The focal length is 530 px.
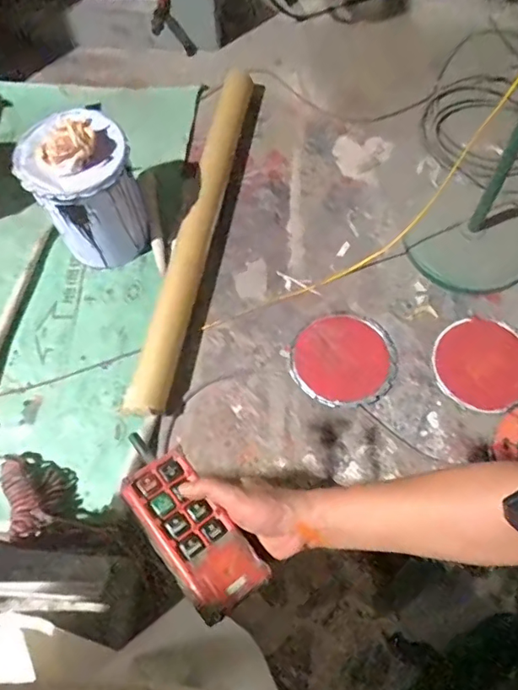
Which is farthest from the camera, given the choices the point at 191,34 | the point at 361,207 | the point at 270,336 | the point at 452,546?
the point at 191,34

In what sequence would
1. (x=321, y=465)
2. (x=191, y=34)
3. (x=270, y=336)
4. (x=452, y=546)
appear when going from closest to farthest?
(x=452, y=546) < (x=321, y=465) < (x=270, y=336) < (x=191, y=34)

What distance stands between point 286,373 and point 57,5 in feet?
5.552

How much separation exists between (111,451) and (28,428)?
0.812 ft

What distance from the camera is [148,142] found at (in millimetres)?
1940

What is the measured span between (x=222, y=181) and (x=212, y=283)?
323mm

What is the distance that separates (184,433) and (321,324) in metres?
0.522

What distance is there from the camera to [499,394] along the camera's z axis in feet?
5.125

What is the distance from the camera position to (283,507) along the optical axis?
1.614 feet

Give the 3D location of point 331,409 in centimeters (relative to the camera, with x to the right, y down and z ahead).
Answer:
(20.9, 18.5, 150.3)

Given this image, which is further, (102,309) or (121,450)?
(102,309)

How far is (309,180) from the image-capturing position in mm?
1858

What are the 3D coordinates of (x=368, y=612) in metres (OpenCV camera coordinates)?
(0.266, 0.653, 1.265)

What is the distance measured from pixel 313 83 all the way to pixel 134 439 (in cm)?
191.6

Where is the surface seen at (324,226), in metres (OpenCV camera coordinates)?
(0.235, -0.425, 1.897)

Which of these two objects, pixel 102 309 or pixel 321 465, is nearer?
pixel 321 465

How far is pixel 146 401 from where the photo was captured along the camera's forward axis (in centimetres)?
143.6

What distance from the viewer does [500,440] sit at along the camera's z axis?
1486 mm

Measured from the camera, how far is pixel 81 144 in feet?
4.526

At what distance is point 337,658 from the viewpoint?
4.125ft

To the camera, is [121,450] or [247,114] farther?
[247,114]

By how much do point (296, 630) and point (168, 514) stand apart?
3.165 feet

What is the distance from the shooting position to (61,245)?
172.6 cm
